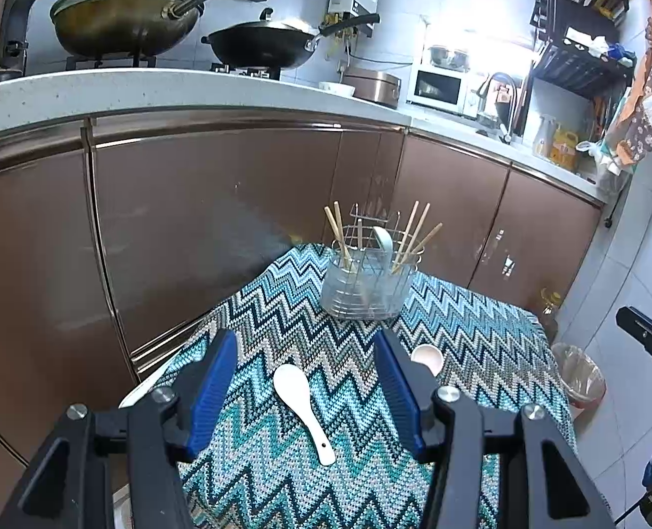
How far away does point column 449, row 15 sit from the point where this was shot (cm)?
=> Approximately 124.0 cm.
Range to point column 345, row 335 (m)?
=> I'd estimate 0.461 m.
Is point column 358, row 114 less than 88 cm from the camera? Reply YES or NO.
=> YES
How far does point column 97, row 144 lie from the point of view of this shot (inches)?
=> It's 9.0 in away.
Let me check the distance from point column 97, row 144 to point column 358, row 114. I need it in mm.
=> roughly 612 mm
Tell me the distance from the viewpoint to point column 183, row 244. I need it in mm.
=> That's 398 mm.
